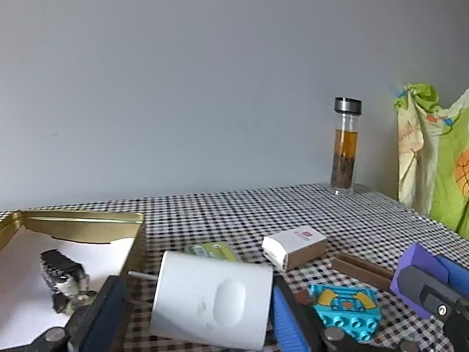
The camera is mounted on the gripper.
The white charger block: how wide (centimetres)? Round it.
around 4 cm
Find the distance between the white charger block and the camera. Use centimetres. Round it.
around 10 cm
